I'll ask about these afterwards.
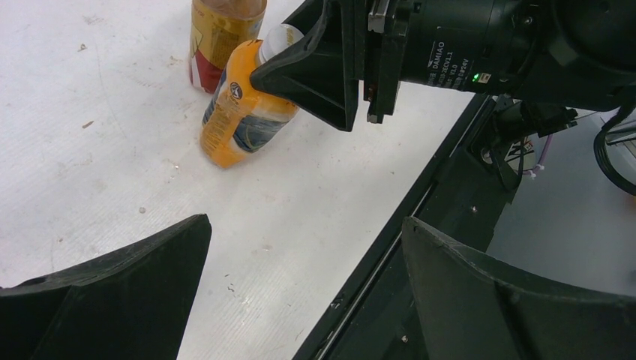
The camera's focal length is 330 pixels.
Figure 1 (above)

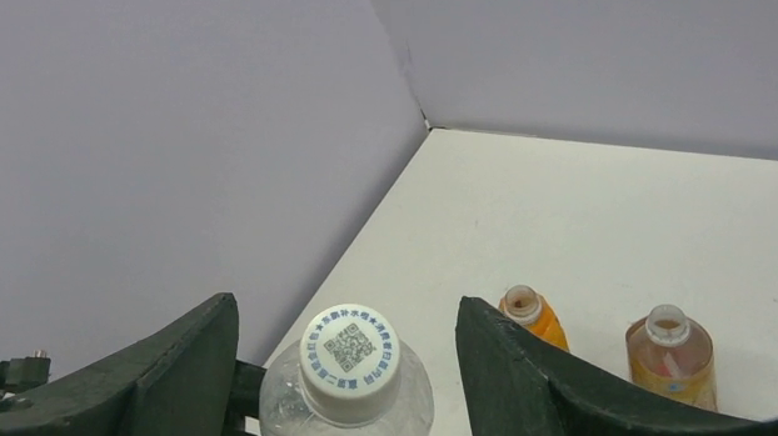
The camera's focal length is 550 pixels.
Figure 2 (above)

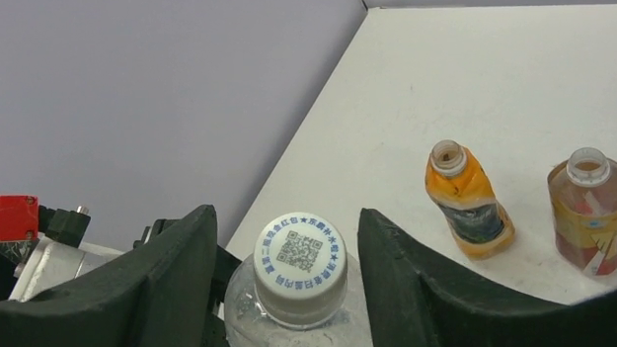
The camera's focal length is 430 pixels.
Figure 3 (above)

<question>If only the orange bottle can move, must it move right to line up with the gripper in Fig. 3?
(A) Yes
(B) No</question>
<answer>(B)</answer>
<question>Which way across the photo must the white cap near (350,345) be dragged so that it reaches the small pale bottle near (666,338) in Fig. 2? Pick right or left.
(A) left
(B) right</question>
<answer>(B)</answer>
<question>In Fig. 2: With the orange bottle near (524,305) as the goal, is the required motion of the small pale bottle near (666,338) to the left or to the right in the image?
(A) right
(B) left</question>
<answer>(B)</answer>
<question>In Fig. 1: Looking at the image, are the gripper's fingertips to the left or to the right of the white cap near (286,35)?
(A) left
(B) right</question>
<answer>(B)</answer>
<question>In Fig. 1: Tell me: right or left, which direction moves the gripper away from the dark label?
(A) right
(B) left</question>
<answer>(B)</answer>
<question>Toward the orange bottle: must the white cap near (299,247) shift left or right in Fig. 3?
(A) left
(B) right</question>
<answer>(B)</answer>
